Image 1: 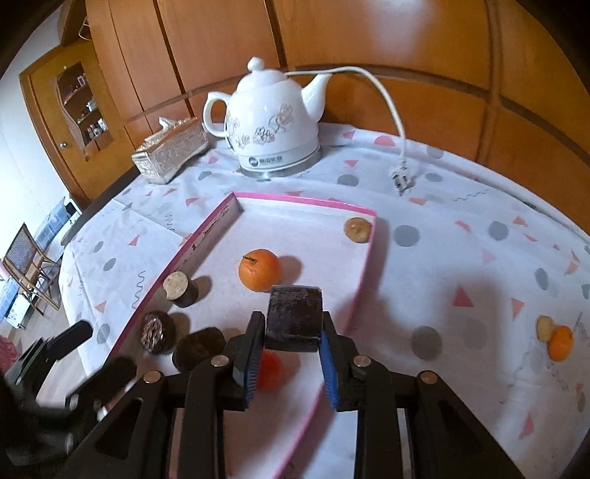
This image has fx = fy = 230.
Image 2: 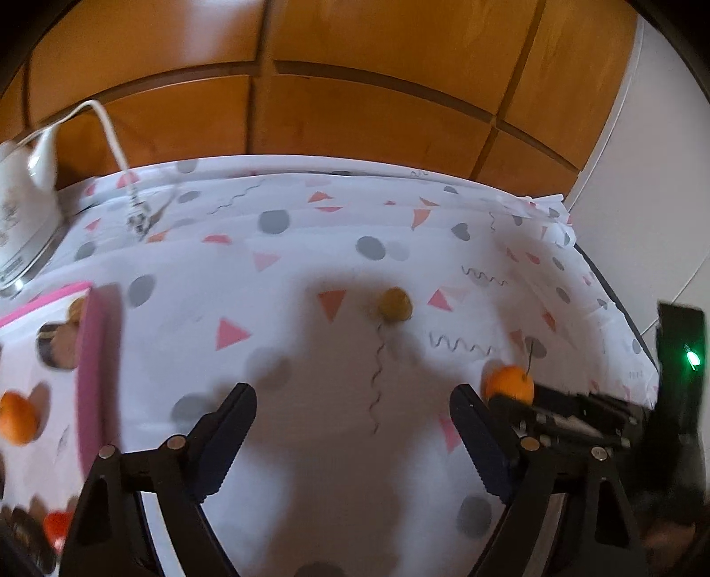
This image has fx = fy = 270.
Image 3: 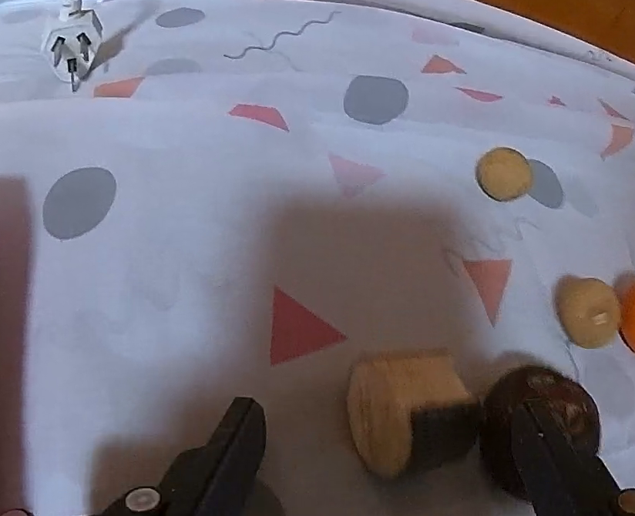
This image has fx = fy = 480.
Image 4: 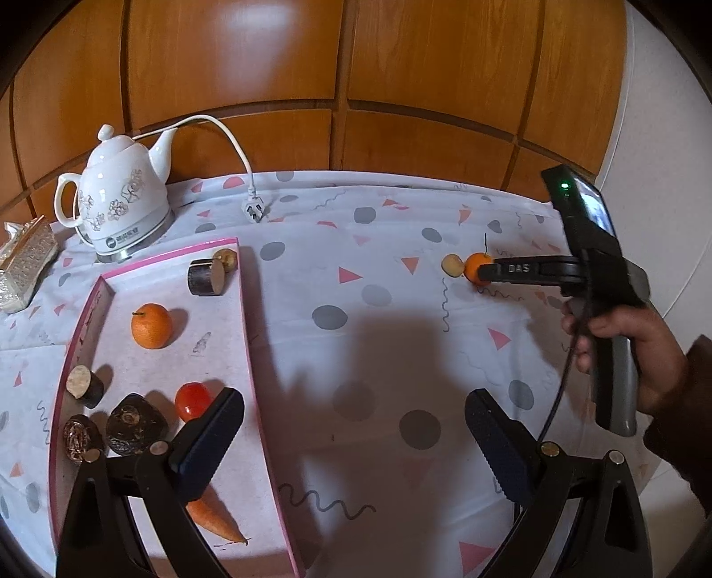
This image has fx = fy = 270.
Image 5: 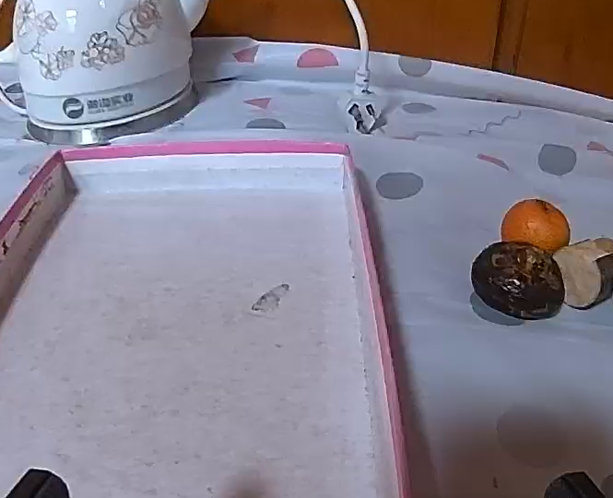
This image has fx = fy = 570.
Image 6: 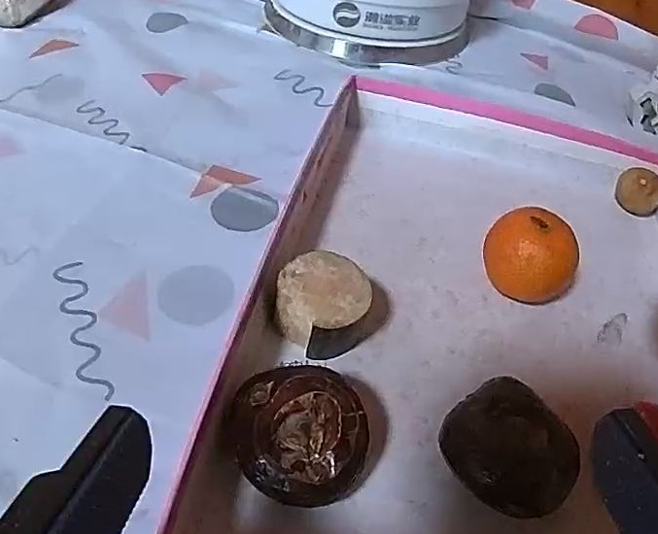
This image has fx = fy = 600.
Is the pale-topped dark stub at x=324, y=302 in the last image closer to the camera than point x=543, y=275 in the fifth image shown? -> Yes.
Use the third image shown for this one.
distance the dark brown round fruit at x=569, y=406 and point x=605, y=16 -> 36.8 cm.
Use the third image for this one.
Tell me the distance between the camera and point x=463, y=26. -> 31.5 cm.
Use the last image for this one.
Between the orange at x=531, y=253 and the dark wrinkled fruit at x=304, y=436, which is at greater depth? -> The orange.
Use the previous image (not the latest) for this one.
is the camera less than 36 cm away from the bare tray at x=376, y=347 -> Yes.
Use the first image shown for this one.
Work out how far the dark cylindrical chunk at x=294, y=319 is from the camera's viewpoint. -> 10.6 cm.
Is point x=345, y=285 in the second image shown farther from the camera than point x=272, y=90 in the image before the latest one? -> No.
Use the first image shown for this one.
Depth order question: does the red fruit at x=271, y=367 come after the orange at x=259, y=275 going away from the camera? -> No.
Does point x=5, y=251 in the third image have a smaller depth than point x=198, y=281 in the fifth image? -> Yes.
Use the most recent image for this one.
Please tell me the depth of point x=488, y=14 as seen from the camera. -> 46.1 cm.
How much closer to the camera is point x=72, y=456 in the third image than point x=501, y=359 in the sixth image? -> 11.4 cm.
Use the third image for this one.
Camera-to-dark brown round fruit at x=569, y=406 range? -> 12.7 cm.
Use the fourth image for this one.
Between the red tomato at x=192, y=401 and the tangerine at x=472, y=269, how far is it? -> 30.9 cm.
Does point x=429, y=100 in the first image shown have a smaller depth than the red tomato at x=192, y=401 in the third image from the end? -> No.
